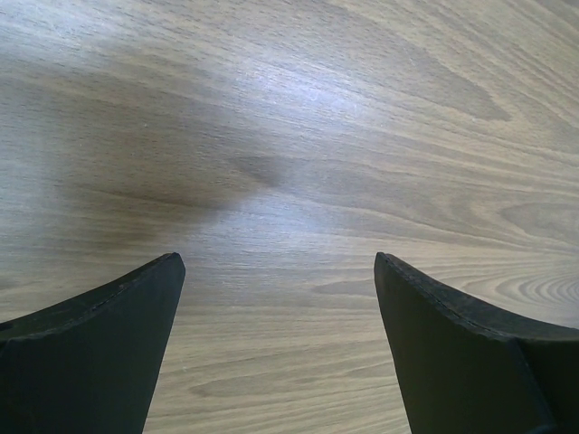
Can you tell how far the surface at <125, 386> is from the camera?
It's roughly 4.0 in from the lens.
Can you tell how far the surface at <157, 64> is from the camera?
It's roughly 5.5 in from the lens.
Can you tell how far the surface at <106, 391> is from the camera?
It's roughly 3.6 in from the lens.
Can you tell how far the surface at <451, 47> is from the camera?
It's roughly 7.7 in from the lens.
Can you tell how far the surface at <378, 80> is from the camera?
It's roughly 7.3 in from the lens.
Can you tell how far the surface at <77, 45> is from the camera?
It's roughly 5.0 in from the lens.
